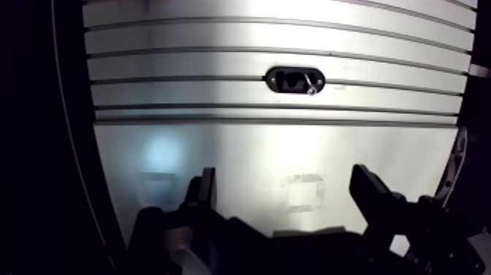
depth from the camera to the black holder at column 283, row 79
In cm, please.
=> 45.6 cm
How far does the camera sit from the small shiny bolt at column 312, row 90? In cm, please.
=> 46.1 cm
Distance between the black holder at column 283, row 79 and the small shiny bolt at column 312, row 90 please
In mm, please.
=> 53 mm
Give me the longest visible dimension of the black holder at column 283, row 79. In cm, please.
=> 11.1 cm
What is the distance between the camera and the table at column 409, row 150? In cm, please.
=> 52.7 cm
